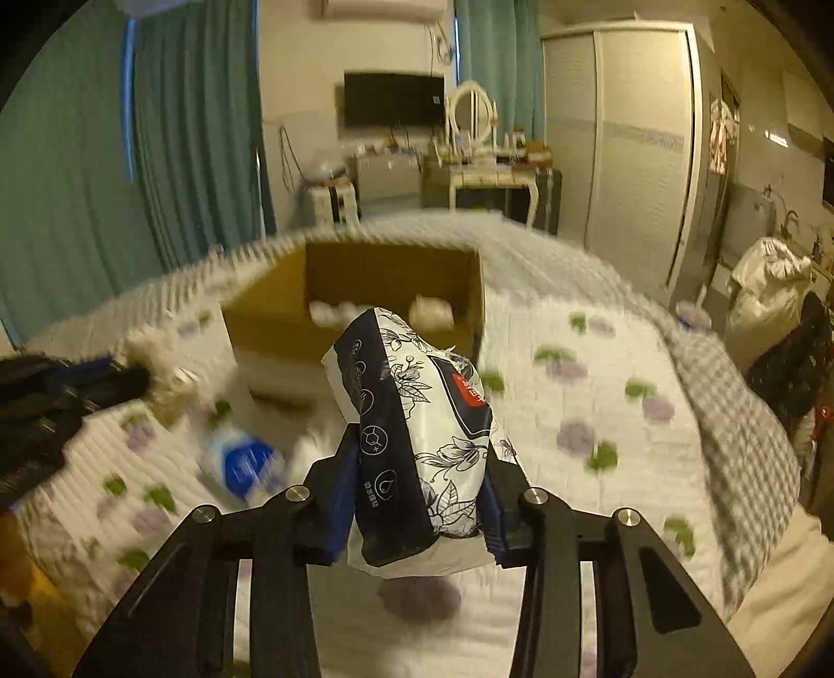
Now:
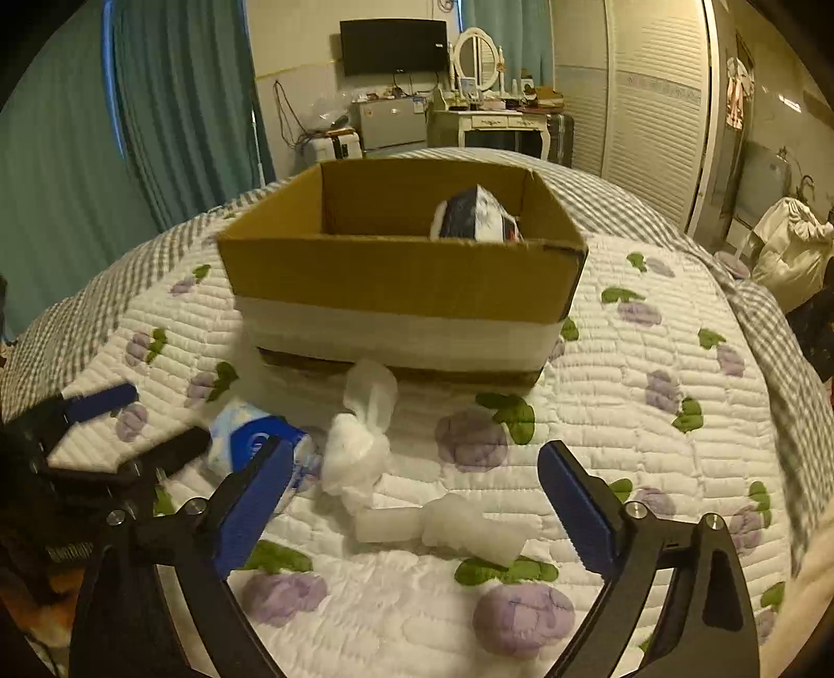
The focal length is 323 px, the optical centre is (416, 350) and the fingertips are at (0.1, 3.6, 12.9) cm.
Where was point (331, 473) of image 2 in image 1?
[292, 480]
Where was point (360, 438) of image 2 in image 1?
[314, 454]
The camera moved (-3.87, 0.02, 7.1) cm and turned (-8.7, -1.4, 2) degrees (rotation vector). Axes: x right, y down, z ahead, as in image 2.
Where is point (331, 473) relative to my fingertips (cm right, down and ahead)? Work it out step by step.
Same point in image 1: (292, 480)
Lens distortion: too large to triangulate
Depth ~ 15.7 cm
Right of the camera ~ -4.5 cm
Down from the camera ~ 6.5 cm
Offset = (right, down, depth) - fingertips = (-4.5, 6.5, 15.7) - (0.1, 3.6, 12.9) = (-4.6, 2.9, 2.8) cm
Would the fingertips close on that exact spot? no
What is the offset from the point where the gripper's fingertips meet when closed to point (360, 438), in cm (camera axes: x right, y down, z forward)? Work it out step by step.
Same point in image 1: (314, 454)
Lens distortion: too large to triangulate
Depth ~ 16.0 cm
Right of the camera ~ -2.9 cm
Down from the camera ~ 4.5 cm
Offset = (right, down, depth) - fingertips = (-2.9, 4.5, 16.0) - (0.1, 3.6, 12.9) = (-3.0, 0.9, 3.1) cm
Would the fingertips close on that exact spot? no
